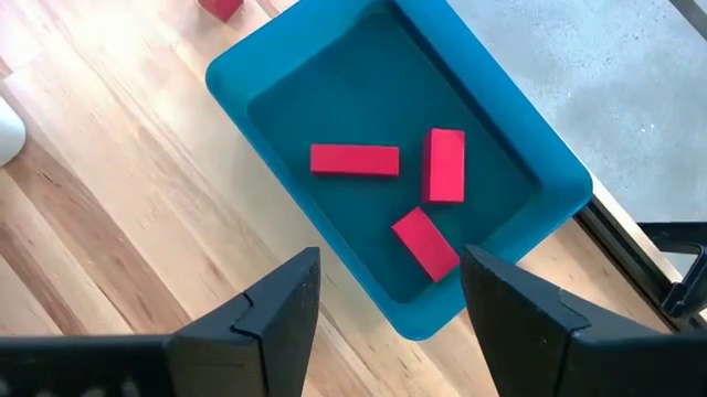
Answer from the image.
With fingers that open to 2 in, is the orange-red block located at (335, 159) too wide for the gripper to close around it? Answer: no
Does the red block located at (415, 231) measure more than 0.6 in in width? Answer: yes
Answer up or down. In the frame, which way is the red block located at (415, 231) from the orange-red block located at (335, 159)? Answer: down
